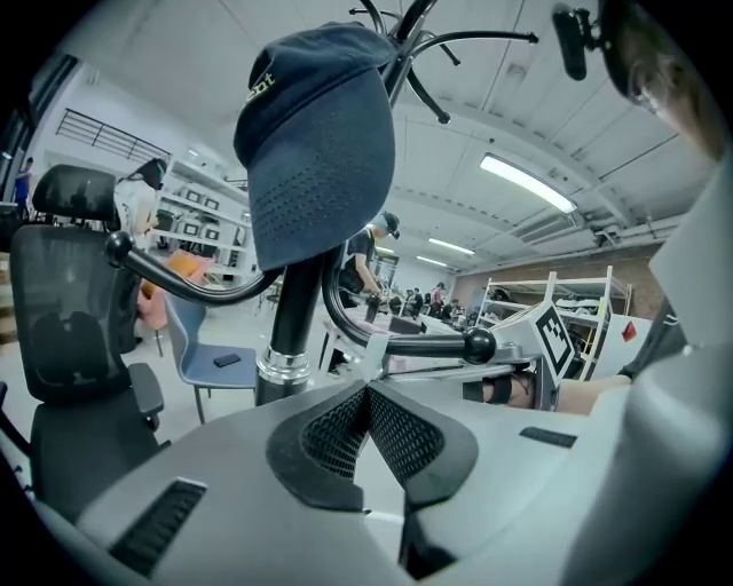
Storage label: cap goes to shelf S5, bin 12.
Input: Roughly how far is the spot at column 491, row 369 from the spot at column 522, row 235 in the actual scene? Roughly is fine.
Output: Roughly 3.8 m in a straight line.
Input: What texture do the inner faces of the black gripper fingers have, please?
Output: A mesh-like grid of small holes
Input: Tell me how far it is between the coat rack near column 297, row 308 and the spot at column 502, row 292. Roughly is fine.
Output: roughly 4.4 m
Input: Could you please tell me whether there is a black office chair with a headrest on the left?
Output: Yes, there is
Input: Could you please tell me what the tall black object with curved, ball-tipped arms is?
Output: A coat rack
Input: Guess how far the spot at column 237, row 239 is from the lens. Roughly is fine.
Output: I'd estimate 4.1 m.
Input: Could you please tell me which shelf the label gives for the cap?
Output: The label gives shelf S5 for the cap.
